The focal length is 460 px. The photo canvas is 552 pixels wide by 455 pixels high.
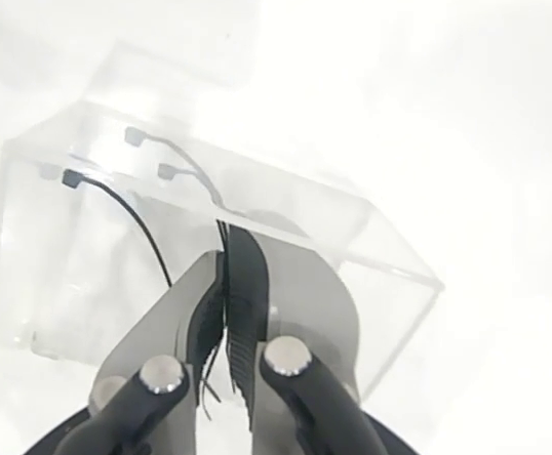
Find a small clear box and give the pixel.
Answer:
(22, 253)

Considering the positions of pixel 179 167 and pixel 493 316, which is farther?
pixel 493 316

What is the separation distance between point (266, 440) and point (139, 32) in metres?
0.099

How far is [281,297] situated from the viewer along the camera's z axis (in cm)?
8.6

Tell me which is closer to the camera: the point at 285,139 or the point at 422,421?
the point at 285,139

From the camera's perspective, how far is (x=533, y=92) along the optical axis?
13.2 cm

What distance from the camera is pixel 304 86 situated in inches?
4.89

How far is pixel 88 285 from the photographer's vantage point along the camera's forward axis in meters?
0.142

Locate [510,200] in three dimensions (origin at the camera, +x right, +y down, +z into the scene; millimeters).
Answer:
(68, -8, 146)

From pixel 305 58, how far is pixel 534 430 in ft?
0.562

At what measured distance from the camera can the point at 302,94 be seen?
4.92 inches

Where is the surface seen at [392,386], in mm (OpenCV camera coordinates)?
(42, 60, 174)

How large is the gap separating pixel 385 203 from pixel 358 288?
0.098 ft

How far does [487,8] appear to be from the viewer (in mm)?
122

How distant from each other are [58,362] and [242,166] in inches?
3.81

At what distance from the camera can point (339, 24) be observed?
0.390ft

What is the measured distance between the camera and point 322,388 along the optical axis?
76 millimetres

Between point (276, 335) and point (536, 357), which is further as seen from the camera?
point (536, 357)
